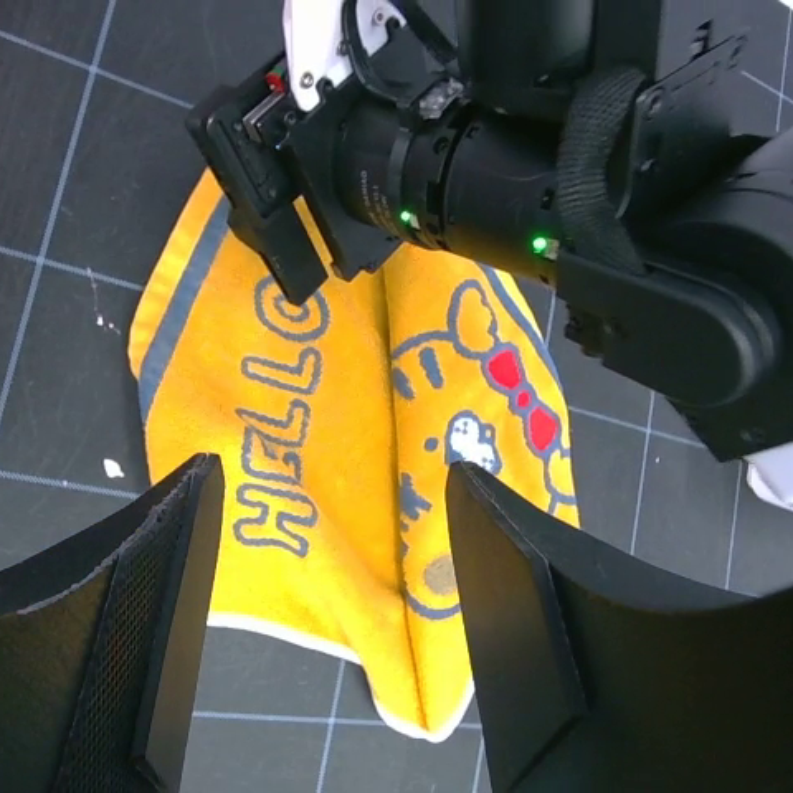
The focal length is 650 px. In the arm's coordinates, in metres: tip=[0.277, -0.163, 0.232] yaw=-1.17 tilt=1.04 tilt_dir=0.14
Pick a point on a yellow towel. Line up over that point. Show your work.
Yellow towel: pixel (337, 403)
Where the gripper would land: (175, 474)
Gap right in the picture ≈ 0.091 m
Gap up in the picture ≈ 0.040 m
Picture right, in the arm's axes = (cos(yaw), sin(yaw)) = (cos(-1.17), sin(-1.17)) = (0.390, -0.921)
Picture up, in the arm's axes = (-sin(yaw), cos(yaw)) = (0.921, 0.390)
Move = gap right * picture right + gap up * picture up = 0.091 * (0.390, -0.921) + 0.040 * (0.921, 0.390) = (0.072, -0.068) m
Target = tip + move = (0.277, -0.163) + (0.072, -0.068) = (0.349, -0.231) m
Distance to move = sqrt(0.072^2 + (-0.068)^2) = 0.099 m
Already lined up (within 0.02 m)? 0.099 >= 0.02, so no
